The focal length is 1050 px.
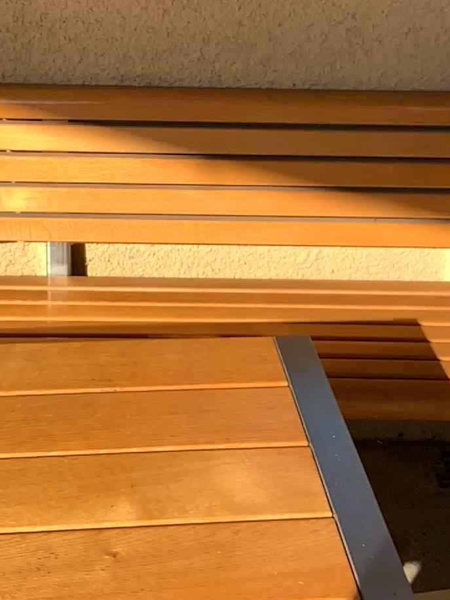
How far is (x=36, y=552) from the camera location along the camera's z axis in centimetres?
104

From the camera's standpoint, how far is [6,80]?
195 cm

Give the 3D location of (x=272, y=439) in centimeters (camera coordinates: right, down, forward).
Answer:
(5, 16, 122)

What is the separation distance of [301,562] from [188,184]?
1075 mm

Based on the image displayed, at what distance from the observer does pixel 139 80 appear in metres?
1.97

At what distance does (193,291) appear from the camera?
2043 millimetres

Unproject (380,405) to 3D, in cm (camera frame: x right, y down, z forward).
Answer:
(26, 17, 179)

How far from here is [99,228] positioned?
80.2 inches

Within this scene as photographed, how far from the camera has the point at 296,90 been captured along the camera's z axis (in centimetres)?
199

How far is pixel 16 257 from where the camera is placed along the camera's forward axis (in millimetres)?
2071

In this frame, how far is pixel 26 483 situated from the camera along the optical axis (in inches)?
44.2

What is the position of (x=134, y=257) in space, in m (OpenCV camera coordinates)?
(-0.18, -0.08, 2.09)

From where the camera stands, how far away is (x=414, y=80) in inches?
79.0
